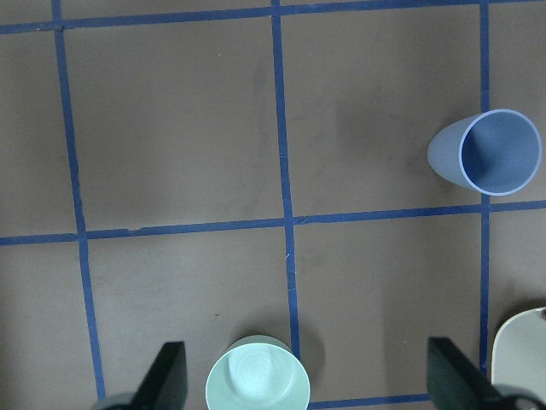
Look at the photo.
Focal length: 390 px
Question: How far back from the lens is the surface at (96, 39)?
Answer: Its depth is about 43.5 cm.

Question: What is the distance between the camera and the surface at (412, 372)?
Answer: Estimated at 49.6 cm.

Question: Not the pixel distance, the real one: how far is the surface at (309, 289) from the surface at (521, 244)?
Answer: Roughly 26.5 cm in a straight line.

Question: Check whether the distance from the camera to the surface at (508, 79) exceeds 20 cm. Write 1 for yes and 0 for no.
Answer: 1

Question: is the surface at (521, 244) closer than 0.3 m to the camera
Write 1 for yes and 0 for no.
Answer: 0

